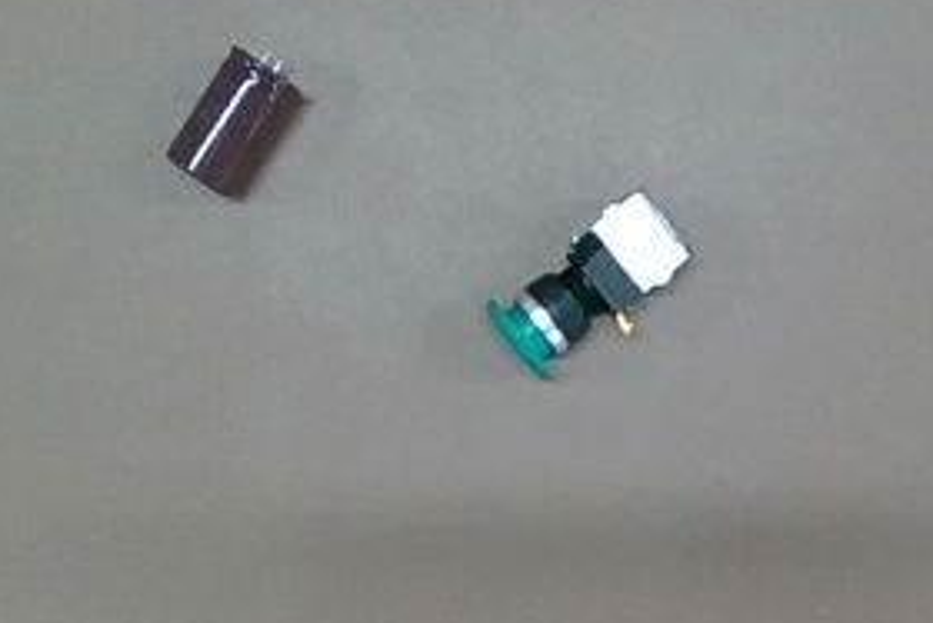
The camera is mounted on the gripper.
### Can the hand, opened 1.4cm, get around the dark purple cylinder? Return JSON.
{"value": false}

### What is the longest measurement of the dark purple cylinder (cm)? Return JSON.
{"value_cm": 5.5}

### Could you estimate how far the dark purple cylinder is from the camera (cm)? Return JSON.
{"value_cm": 49.3}

